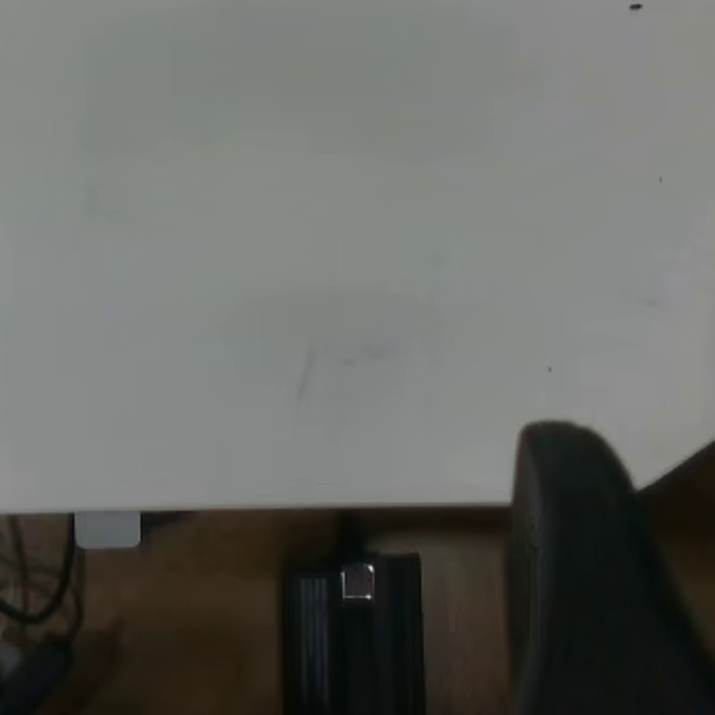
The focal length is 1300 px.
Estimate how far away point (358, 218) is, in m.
0.41
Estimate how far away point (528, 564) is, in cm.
10.7
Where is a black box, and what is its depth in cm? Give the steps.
Position in the image: (352, 633)
Edge pixels: (284, 633), (422, 633)
Span in the image = 422 - 284 = 138 px
Physical span ≈ 12.3 cm
Distance = focal length × physical span / span in the image = 1300 × 12.3 / 138 = 115.9 cm
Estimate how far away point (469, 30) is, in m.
0.43
